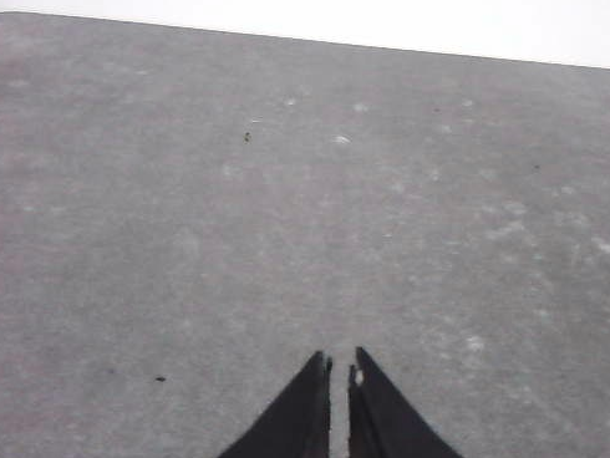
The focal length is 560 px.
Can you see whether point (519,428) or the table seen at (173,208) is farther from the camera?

The table seen at (173,208)

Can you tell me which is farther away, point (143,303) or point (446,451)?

Point (143,303)

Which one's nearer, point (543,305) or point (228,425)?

Point (228,425)

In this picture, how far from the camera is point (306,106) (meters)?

About 0.529 meters

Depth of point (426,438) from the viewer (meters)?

About 0.087 meters

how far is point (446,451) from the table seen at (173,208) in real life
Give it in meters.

About 0.308 meters

